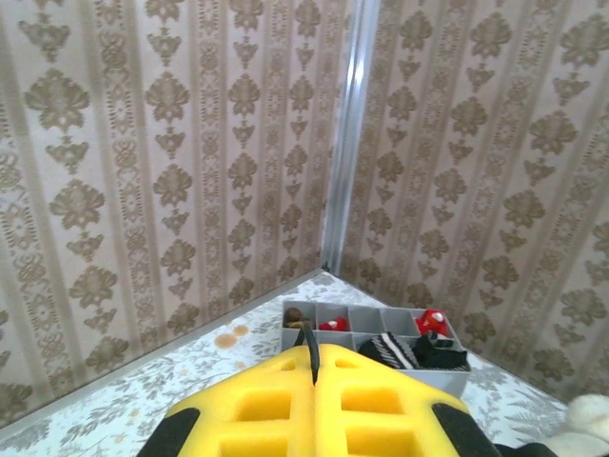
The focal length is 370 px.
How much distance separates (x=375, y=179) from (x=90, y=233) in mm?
584

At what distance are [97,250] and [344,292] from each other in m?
0.532

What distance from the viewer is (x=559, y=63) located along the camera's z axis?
1.854 ft

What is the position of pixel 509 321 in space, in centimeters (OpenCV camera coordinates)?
(39.8, 18.2, 72.6)

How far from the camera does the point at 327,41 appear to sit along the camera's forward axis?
2.410 feet

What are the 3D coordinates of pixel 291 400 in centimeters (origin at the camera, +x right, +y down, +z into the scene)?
(-0.3, 3.2, 6.9)

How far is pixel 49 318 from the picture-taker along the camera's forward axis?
0.528m

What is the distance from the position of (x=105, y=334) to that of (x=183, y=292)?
14.4cm

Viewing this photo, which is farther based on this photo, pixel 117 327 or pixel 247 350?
pixel 247 350

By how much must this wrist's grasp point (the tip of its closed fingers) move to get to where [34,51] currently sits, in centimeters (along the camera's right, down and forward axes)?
(-30.8, -23.3, 31.8)

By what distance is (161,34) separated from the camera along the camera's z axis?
0.502 m

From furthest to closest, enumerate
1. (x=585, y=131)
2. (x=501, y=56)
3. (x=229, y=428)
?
(x=501, y=56) → (x=585, y=131) → (x=229, y=428)

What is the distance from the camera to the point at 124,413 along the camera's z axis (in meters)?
0.549

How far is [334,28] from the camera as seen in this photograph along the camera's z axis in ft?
2.406

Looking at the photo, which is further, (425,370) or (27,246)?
(425,370)

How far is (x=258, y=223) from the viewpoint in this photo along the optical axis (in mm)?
776

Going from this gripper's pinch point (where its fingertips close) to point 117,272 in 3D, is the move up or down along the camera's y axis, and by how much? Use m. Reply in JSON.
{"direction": "down", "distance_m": 0.035}

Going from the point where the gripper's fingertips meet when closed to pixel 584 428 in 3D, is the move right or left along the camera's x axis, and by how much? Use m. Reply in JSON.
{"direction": "right", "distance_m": 0.367}

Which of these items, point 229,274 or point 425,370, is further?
point 229,274

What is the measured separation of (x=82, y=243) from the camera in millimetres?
526

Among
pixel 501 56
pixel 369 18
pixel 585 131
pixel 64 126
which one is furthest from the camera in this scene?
pixel 369 18

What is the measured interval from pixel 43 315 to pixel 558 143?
82.7cm

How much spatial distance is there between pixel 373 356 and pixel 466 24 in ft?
1.935

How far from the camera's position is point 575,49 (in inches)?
21.60

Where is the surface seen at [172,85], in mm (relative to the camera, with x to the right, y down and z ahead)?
(-198, -211, 539)

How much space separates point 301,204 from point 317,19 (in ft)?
1.237

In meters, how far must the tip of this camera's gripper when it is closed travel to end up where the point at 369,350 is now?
0.553
